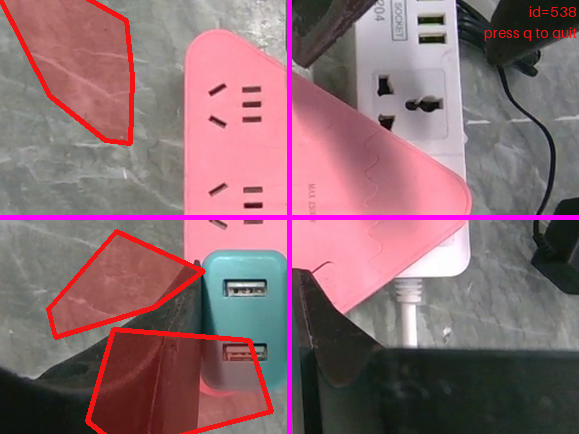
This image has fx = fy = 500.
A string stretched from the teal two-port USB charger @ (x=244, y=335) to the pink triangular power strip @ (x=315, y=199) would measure 7.5 cm.
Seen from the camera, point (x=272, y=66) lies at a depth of 20.6 cm.
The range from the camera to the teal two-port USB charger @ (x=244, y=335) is 14.0 cm.
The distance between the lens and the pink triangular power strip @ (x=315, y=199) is 19.9 cm.
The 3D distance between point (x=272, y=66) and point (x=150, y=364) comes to 15.7 cm.
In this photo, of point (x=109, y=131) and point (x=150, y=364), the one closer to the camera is point (x=150, y=364).
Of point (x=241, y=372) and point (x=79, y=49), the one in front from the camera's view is point (x=241, y=372).
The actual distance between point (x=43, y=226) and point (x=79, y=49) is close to 8.0 cm.
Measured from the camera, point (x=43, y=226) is 20.5 cm away.
